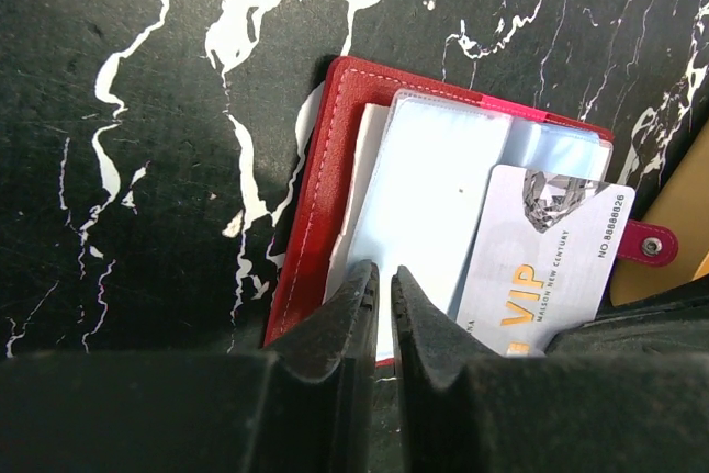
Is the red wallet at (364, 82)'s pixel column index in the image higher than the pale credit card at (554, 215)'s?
no
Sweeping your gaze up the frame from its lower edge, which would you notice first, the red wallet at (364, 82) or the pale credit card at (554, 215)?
the pale credit card
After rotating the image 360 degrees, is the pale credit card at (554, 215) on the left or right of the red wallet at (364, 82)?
right
